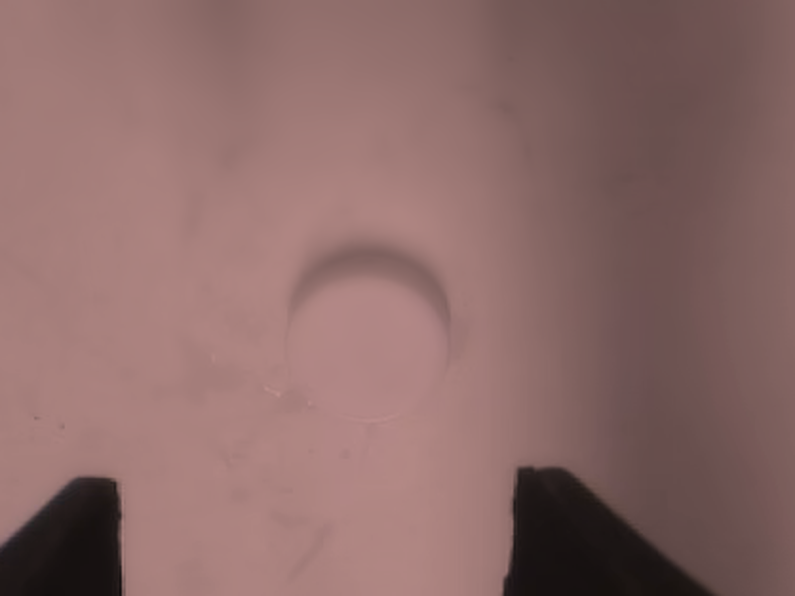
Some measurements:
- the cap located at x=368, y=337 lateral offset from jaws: 0.014 meters right
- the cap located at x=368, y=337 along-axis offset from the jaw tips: 0.102 meters
